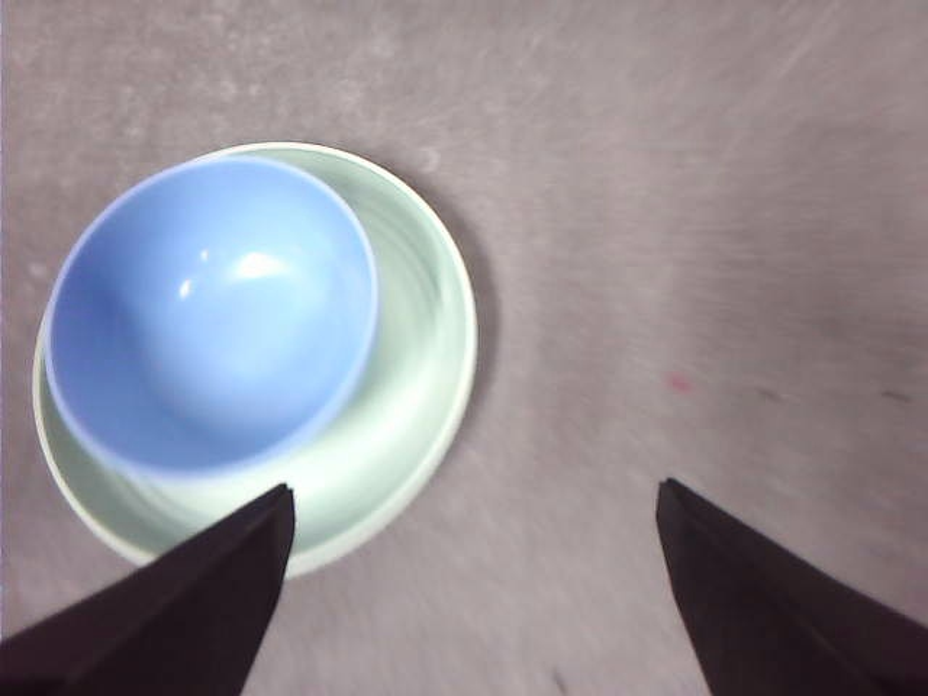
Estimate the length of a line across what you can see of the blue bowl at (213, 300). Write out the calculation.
Actual size ~ 13.5 cm
Edge pixels: (196, 161), (225, 470)
Apparent size = sqrt((225 - 196)**2 + (470 - 161)**2) = 310 px
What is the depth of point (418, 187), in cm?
34.0
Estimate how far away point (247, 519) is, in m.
0.105
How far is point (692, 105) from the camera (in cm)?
34.1
